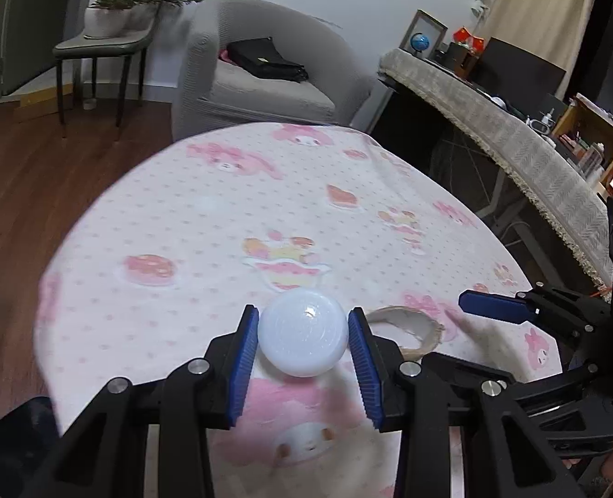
**Question:** How far back from the lens is the counter at (195, 232), in centimetres? Leave out the unit.
**Answer:** 16.4

**Question:** For this image, is the point at (115, 130) less than 66 centimeters away from the camera?
**Answer:** No.

**Question:** How far is the ball at (303, 339) from where the picture was taken, in centimetres? Leave out the unit.
**Answer:** 10.8

**Question:** For this image, determine the depth of the point at (213, 415). [centimetres] Leave out the unit.
**Answer:** 6.3

**Question:** Kindly provide the distance between the counter at (195, 232) and the point at (502, 165). [centimetres] Leave out the unit.
**Answer:** 98.4

**Question:** Depth estimate for the point at (121, 269), please. [centimetres] Leave out the unit.
**Answer:** 12.8

**Question:** Range to the point at (502, 165), in centimetres? Leave out the unit.
**Answer:** 75.9

**Question:** How far does the point at (115, 130) sit from the ball at (303, 339), in centimetres? Leave out the unit.
**Answer:** 136.4

